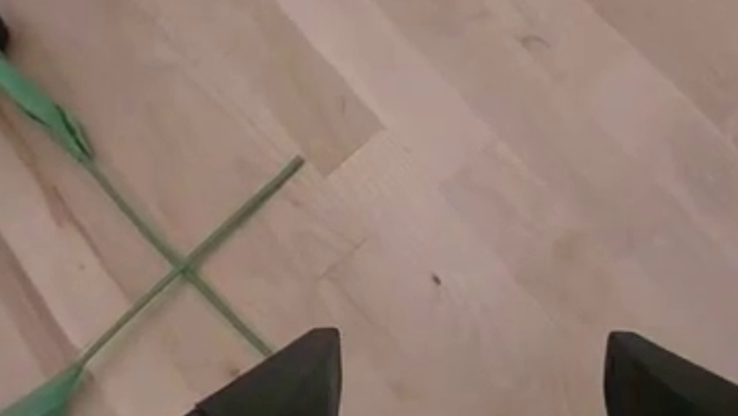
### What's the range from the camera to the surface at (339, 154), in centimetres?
40.9 centimetres

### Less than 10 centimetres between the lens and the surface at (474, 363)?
No

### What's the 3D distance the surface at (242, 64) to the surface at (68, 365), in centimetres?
21.7 centimetres

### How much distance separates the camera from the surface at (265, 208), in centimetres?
41.2 centimetres

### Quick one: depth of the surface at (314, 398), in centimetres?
8.3 centimetres

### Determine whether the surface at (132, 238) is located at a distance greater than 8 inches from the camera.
Yes

